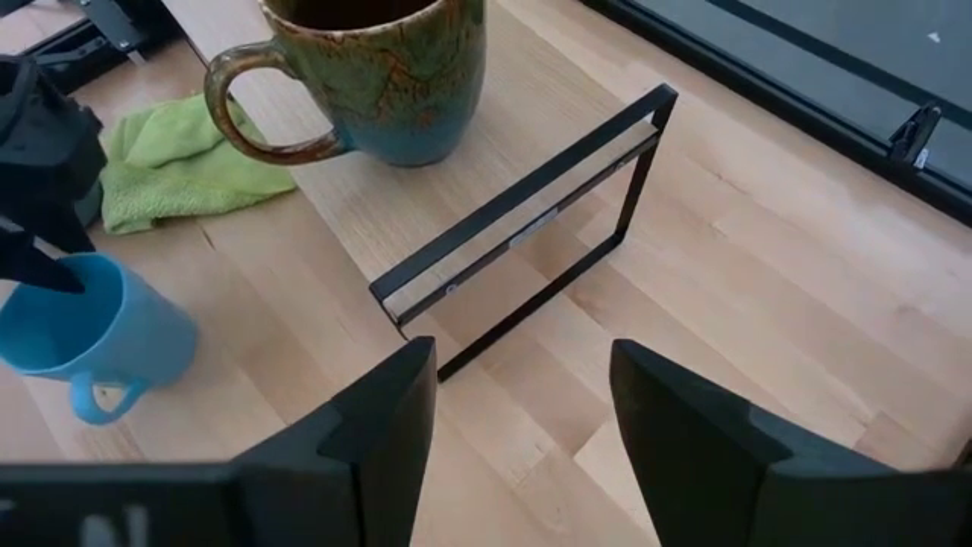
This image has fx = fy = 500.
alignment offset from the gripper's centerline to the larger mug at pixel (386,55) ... 2.0 inches to the left, 2.7 inches up
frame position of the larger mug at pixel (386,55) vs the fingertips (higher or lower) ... higher
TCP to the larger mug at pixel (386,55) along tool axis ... 4.9 inches
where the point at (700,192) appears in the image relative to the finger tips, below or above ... above
